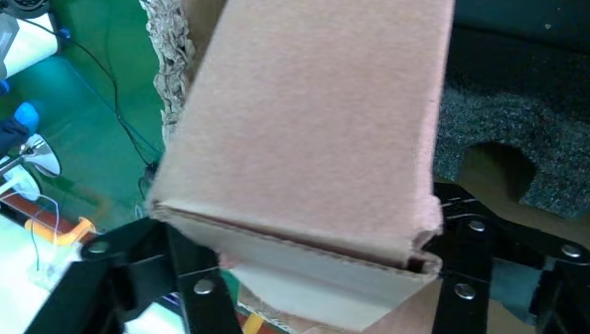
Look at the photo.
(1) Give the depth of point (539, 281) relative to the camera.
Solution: Somewhere near 11.7 cm.
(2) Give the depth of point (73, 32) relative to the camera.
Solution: Somewhere near 162.9 cm.
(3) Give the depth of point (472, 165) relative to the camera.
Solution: Somewhere near 35.3 cm.
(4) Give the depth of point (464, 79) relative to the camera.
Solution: Somewhere near 29.5 cm.
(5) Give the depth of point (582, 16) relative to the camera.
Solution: Somewhere near 30.4 cm.
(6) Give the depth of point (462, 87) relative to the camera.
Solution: Somewhere near 28.7 cm.
